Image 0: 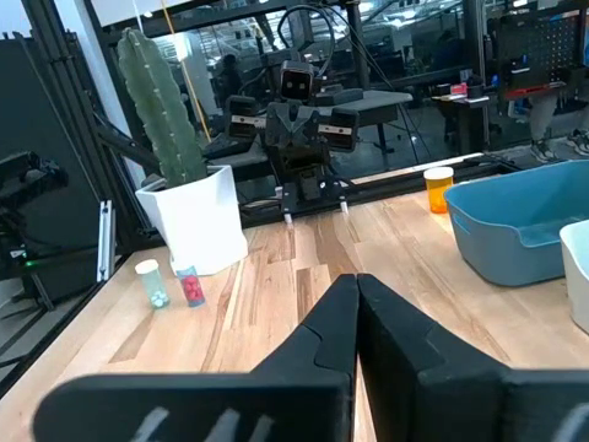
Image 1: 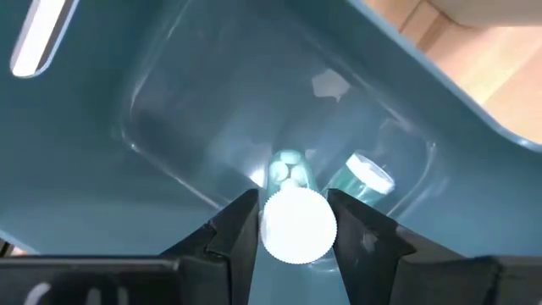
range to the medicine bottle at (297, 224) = 3 inches
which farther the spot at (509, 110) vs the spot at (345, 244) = the spot at (509, 110)
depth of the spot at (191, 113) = 7 inches
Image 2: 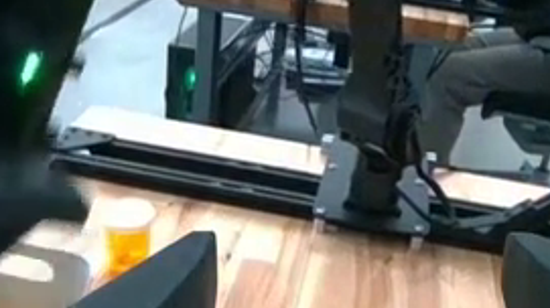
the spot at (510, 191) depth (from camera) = 32 inches
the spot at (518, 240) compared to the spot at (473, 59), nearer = the spot at (518, 240)
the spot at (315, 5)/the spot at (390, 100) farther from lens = the spot at (315, 5)
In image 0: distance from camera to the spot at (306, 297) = 19 inches
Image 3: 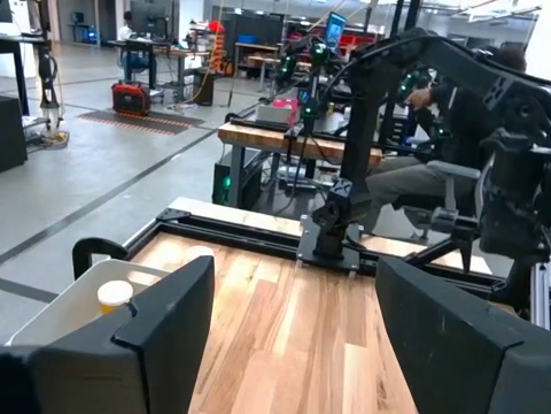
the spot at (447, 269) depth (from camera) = 30 inches
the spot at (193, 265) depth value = 4 inches
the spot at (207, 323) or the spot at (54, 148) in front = the spot at (207, 323)
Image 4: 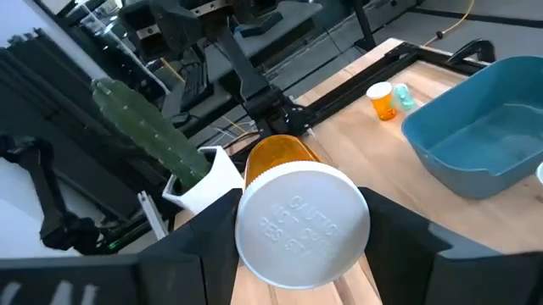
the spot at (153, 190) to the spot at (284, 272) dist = 26 inches
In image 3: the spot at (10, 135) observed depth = 118 inches
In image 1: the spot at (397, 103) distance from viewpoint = 6 inches
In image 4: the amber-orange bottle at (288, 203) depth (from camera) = 3 inches
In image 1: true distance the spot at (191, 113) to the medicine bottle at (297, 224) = 4 inches
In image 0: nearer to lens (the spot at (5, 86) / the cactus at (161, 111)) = the cactus at (161, 111)
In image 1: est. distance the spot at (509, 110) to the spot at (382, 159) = 3 inches
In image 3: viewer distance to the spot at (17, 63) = 140 inches
